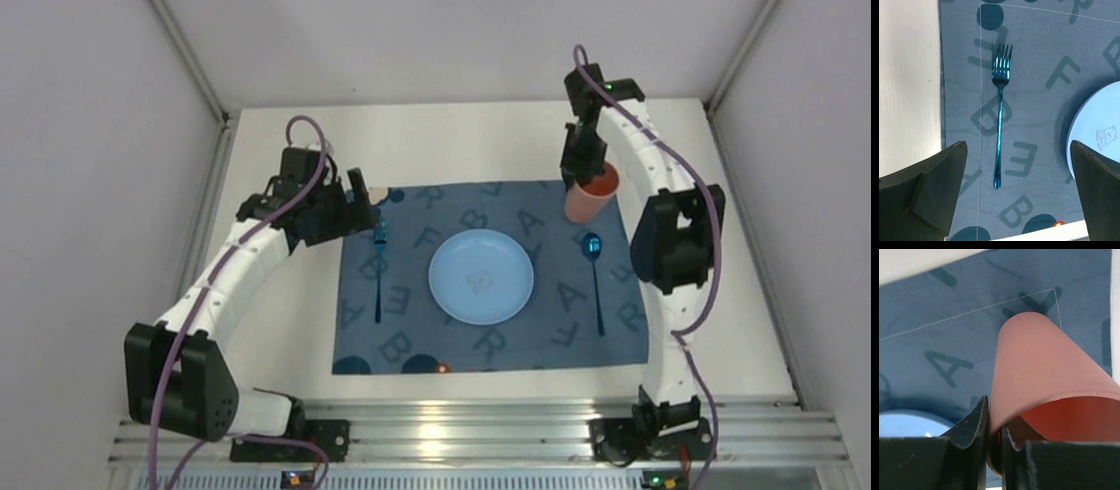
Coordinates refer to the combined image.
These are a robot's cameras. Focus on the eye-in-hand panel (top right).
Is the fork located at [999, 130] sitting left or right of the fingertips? left
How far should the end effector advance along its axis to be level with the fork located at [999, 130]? 9.1 centimetres
